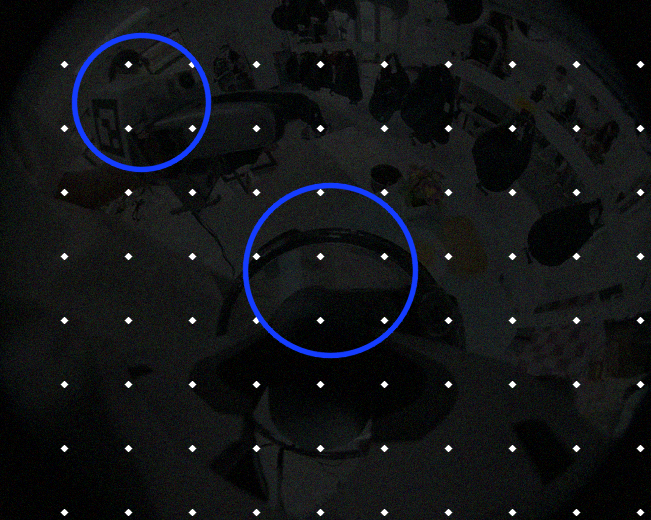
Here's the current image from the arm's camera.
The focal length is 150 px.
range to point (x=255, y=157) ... 158 mm
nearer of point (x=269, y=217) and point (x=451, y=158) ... point (x=451, y=158)
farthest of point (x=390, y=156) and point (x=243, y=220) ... point (x=243, y=220)
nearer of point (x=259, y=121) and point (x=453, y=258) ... point (x=259, y=121)
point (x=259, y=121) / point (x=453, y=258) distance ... 454 mm
